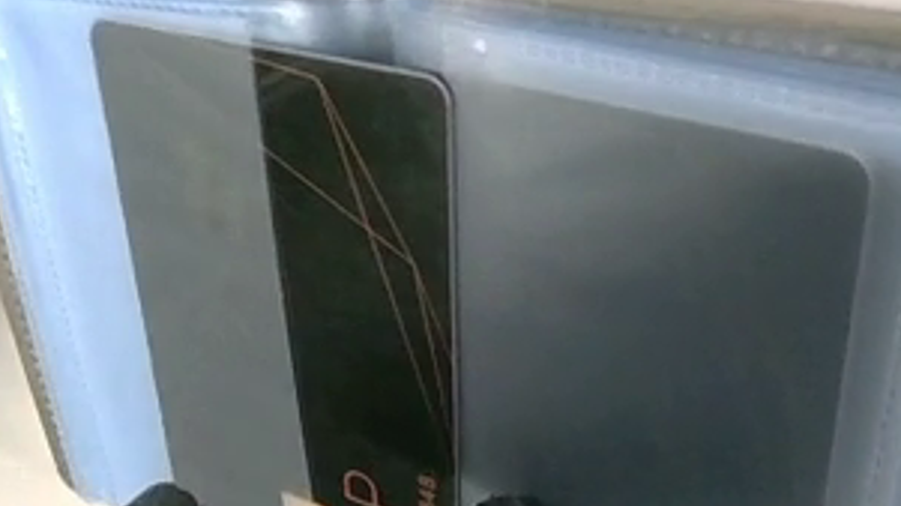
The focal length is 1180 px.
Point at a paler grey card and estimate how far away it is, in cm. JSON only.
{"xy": [657, 267], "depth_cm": 12.1}
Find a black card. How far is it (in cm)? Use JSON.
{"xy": [285, 178], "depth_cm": 14.5}
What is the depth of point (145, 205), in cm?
16.2
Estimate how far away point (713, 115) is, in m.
0.113
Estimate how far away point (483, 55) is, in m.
0.122
